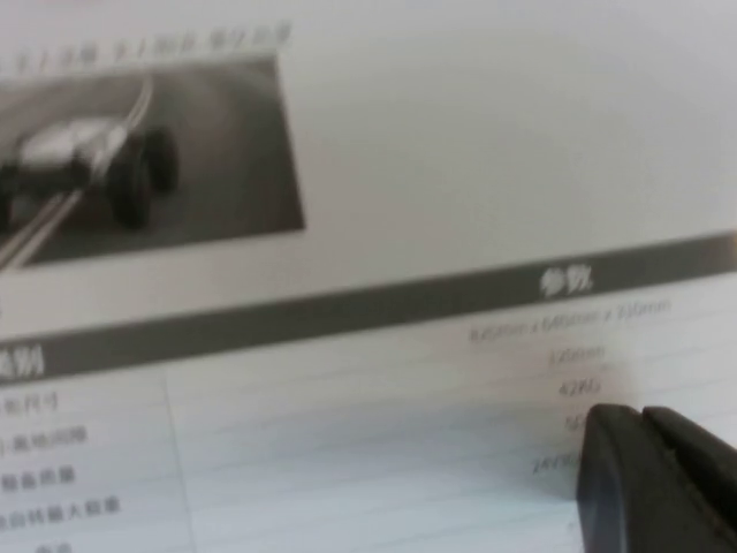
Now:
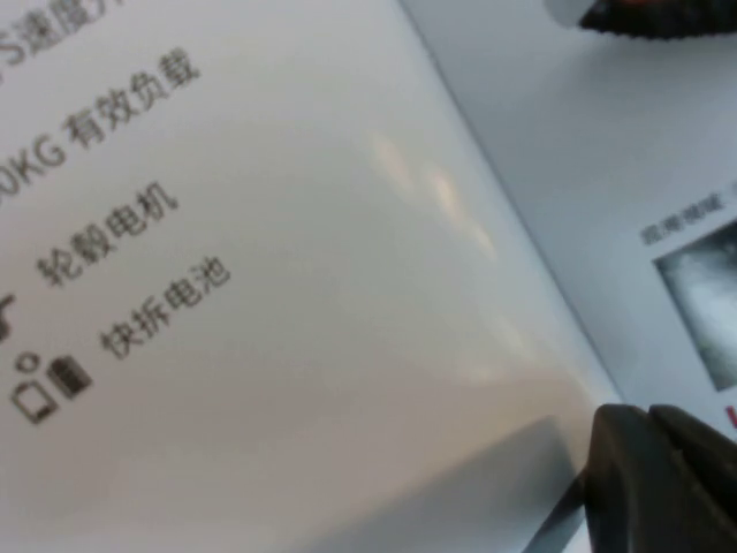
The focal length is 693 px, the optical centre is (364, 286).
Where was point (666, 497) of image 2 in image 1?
on the gripper
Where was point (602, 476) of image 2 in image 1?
on the gripper
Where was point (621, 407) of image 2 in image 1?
on the gripper
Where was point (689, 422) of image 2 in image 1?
on the gripper
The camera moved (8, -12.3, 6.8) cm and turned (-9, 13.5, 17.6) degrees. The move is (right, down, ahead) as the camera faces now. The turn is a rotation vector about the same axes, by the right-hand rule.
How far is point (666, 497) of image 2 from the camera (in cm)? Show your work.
In image 1: it moves with the camera, so can't triangulate
Depth by eye ≈ 8.3 cm
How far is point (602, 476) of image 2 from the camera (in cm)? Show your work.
In image 1: it moves with the camera, so can't triangulate
Depth by eye ≈ 10.4 cm
